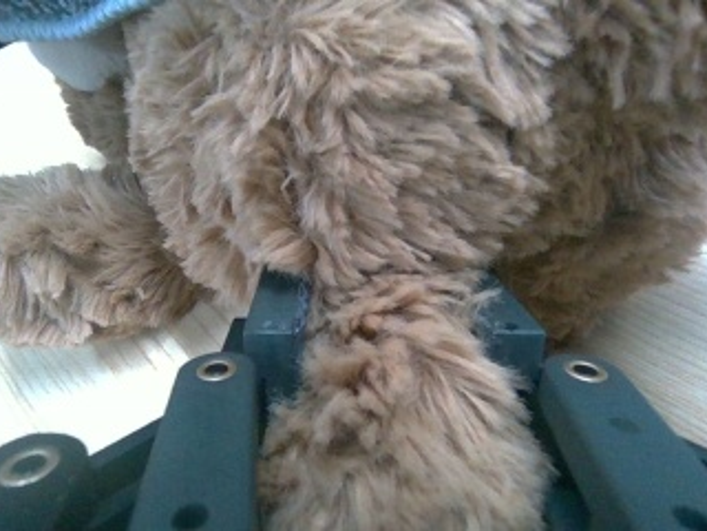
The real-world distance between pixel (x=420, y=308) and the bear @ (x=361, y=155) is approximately 2.4 centimeters.
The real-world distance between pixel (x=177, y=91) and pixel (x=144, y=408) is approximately 9.8 centimeters.
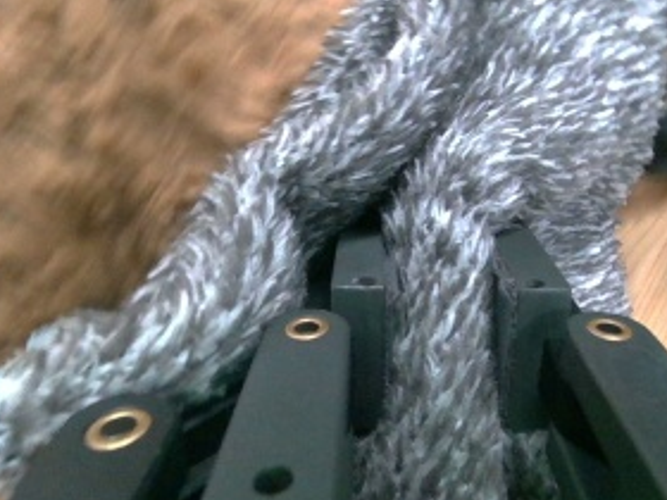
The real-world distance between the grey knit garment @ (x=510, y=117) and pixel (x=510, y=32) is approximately 1.7 centimeters.
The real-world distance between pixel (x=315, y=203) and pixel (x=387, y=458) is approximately 4.4 centimeters.
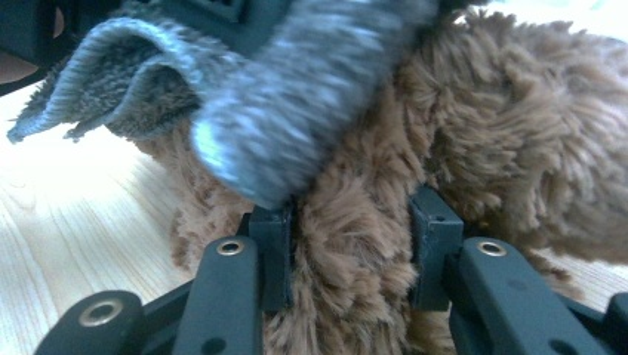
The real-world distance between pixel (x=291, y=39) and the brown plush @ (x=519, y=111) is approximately 5.8 centimeters.
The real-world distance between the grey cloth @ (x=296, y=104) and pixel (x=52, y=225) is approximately 23.3 centimeters.
